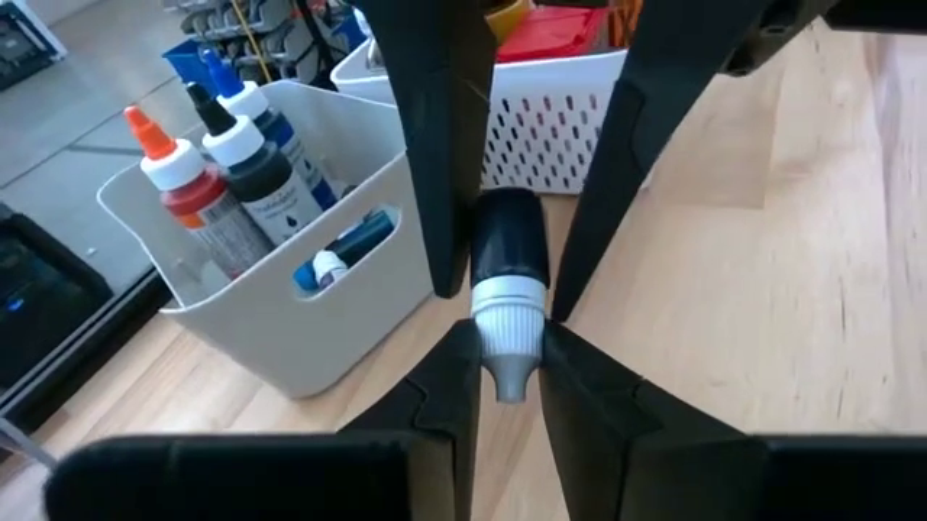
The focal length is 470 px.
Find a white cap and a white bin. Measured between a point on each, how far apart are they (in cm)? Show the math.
White cap: at (236, 143), depth: about 23.8 cm
White bin: at (297, 337), depth: about 20.2 cm
Offset across the image: about 10.3 cm
Depth offset = 23.8 - 20.2 = 3.6 cm
Straight-line distance = sqrt(offset across the image^2 + depth offset^2) = sqrt(10.3^2 + 3.6^2) = 10.9 cm
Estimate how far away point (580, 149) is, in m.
0.24
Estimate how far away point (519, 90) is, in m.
0.23
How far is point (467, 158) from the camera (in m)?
0.11
